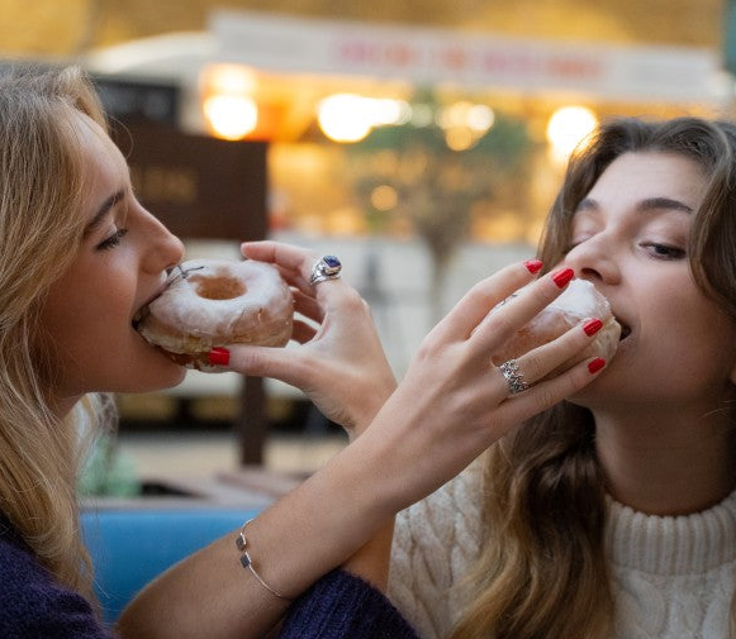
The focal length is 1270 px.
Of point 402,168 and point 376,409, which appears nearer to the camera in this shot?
point 376,409

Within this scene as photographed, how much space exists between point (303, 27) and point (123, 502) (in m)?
7.91

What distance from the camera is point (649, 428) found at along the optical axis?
1.64m

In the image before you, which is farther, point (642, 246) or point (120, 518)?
point (120, 518)

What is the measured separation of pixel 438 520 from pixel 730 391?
0.43 m

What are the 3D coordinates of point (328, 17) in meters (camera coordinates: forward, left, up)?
(11.74, 0.36, 2.79)

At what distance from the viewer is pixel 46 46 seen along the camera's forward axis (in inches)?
432

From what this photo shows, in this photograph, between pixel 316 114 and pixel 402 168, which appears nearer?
pixel 402 168

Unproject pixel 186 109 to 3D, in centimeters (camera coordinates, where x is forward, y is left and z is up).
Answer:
(942, 135, 156)

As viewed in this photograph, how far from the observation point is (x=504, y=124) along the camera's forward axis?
874 centimetres

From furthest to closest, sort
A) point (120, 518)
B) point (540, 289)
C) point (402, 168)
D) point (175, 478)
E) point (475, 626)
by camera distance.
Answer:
point (402, 168) → point (175, 478) → point (120, 518) → point (475, 626) → point (540, 289)

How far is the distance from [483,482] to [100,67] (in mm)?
9400

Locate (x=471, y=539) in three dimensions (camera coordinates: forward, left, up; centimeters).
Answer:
(172, -14, -30)

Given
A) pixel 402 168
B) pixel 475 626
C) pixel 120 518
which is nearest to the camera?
pixel 475 626

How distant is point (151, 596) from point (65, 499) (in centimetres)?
18

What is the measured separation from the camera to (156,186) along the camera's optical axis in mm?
3191

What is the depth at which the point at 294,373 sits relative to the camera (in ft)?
4.60

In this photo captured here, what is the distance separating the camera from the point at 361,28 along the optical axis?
1013 centimetres

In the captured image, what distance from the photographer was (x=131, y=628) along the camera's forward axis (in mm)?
1469

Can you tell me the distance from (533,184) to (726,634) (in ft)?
28.0

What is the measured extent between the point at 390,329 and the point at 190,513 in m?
6.64

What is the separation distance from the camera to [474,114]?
9041 millimetres

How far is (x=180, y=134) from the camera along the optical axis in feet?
10.6
